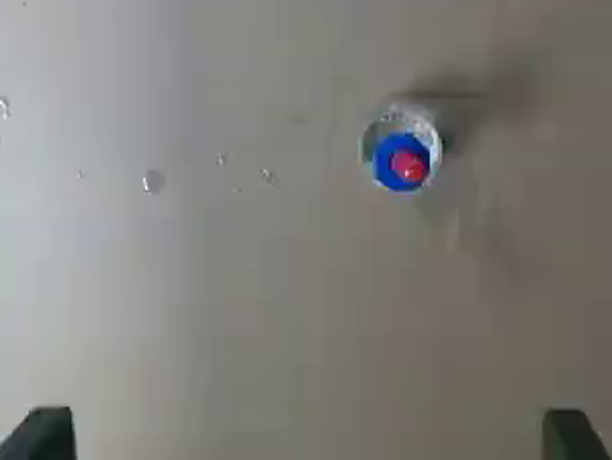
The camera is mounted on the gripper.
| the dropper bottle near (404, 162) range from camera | 46.9 centimeters |
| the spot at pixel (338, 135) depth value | 58.1 centimeters |
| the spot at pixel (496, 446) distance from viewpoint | 64.6 centimeters |
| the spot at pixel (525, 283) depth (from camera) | 60.4 centimeters |
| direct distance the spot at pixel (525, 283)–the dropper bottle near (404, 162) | 19.1 centimeters |
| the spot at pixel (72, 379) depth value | 65.5 centimeters |
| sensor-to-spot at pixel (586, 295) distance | 60.3 centimeters |
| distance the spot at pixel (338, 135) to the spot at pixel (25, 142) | 23.3 centimeters |
